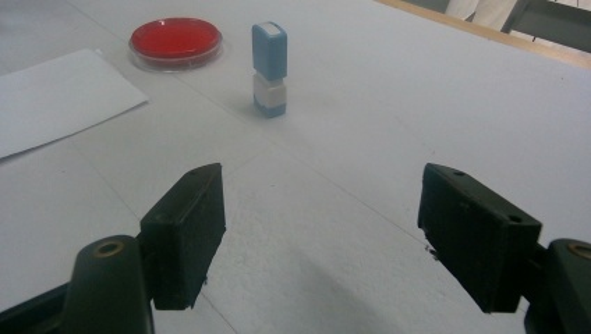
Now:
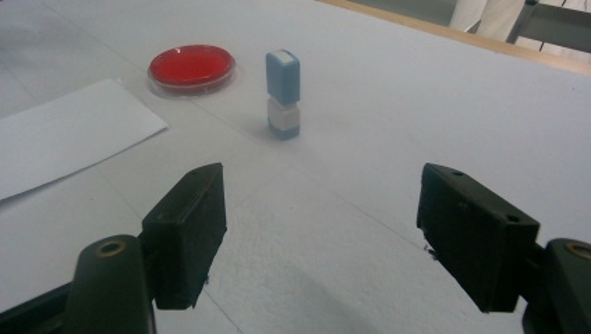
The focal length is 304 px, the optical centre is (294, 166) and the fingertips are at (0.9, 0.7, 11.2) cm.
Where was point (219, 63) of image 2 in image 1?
[205, 37]
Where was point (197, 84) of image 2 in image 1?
[181, 57]
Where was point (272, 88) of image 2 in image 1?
[258, 62]
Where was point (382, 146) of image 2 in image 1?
[371, 128]
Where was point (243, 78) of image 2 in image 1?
[229, 54]
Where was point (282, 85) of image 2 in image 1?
[268, 59]
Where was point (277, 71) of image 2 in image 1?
[263, 44]
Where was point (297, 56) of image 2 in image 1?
[284, 29]
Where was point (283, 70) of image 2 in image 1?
[270, 43]
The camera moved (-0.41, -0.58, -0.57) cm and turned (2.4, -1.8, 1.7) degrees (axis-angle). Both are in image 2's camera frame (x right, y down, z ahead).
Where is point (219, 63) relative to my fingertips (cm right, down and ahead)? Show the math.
Same point in image 1: (205, 37)
Lens distortion: small
With the camera's turn undone = (205, 37) rotated by (-2.4, 1.8, -1.7) degrees = (213, 55)
Disparity in y = 55 − 63 = -8 px, too small to triangulate
Estimated depth ≈ 28.8 cm
Right of the camera = (x − centre x) × depth / focal length = (219 − 294) × 28.8 / 304 = -7.1 cm
Down from the camera = (y − centre y) × depth / focal length = (63 − 166) × 28.8 / 304 = -9.8 cm
From the fingertips = (right, down, depth) − fingertips = (-7.1, -9.8, 28.8) − (0.9, 0.7, 11.2) = (-8.0, -10.5, 17.6) cm
Between the fingers? no
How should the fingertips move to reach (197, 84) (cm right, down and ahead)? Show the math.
Same point in image 1: (181, 57)
Lens distortion: small
With the camera's turn undone = (181, 57) rotated by (-2.4, 1.8, -1.7) degrees = (190, 75)
Disparity in y = 75 − 84 = -9 px, too small to triangulate
Estimated depth ≈ 26.0 cm
Right of the camera = (x − centre x) × depth / focal length = (197 − 294) × 26.0 / 304 = -8.3 cm
Down from the camera = (y − centre y) × depth / focal length = (84 − 166) × 26.0 / 304 = -7.0 cm
From the fingertips = (right, down, depth) − fingertips = (-8.3, -7.0, 26.0) − (0.9, 0.7, 11.2) = (-9.2, -7.7, 14.8) cm
Between the fingers? no
